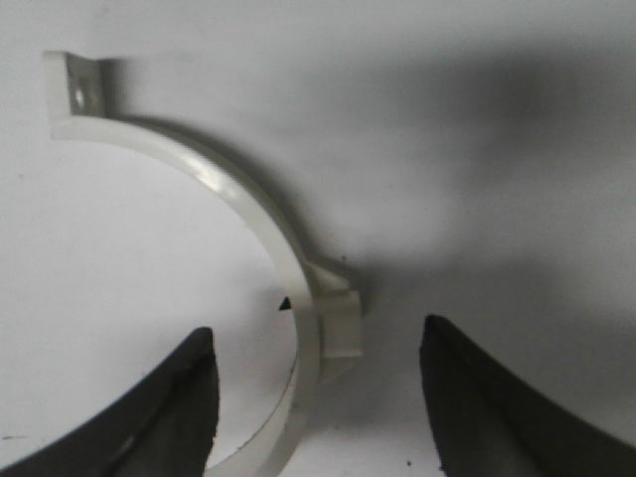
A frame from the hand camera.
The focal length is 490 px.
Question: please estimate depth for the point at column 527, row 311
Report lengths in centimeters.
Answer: 14.8

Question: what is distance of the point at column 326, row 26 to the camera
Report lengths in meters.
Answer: 0.135

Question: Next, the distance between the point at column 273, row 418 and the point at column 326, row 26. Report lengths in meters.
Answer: 0.115

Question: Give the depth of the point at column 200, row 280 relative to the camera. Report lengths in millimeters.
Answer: 145

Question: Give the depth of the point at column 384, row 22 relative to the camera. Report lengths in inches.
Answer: 5.3

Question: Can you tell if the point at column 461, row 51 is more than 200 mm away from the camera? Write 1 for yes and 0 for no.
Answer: 0

